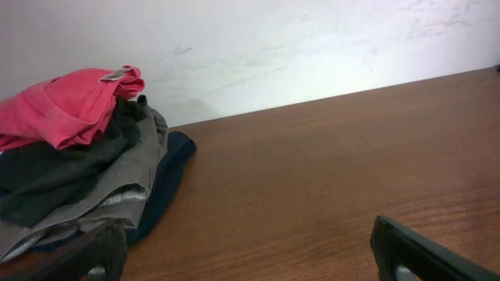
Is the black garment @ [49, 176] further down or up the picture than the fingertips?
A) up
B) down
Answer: A
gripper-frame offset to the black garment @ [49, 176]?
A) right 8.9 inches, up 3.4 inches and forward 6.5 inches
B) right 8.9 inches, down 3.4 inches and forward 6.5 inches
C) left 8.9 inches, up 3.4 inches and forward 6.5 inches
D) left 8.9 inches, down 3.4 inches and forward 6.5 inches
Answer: D
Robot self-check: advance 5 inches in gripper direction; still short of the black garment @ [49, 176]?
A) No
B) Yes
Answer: B
